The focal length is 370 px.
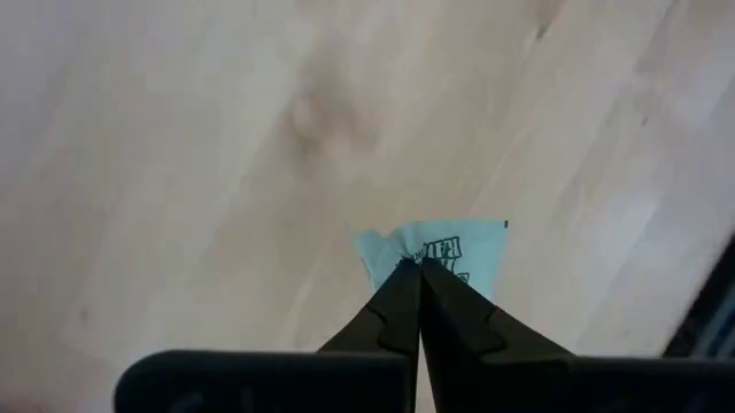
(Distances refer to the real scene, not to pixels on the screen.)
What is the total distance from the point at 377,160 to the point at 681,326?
0.21 metres

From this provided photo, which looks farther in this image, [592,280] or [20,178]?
[592,280]

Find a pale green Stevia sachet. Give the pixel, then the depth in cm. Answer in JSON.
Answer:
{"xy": [458, 248], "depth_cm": 10.8}

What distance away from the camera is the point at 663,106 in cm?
21.4

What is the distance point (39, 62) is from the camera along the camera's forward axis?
0.552ft

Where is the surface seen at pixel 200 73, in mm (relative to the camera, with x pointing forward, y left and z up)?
(178, 82, 66)

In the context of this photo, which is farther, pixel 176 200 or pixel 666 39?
pixel 666 39

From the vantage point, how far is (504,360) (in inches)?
1.89

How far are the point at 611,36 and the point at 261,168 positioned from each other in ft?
0.68

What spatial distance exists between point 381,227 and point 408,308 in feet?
0.40

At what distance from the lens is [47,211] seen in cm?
17.1

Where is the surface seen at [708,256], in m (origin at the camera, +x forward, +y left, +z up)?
(0.223, -0.205, -0.028)

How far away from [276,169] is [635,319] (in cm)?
22.4

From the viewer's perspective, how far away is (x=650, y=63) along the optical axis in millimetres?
211

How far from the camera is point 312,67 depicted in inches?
7.29

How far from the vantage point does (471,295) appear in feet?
0.25

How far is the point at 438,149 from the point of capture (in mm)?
196

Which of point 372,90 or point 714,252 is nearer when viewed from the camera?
point 372,90
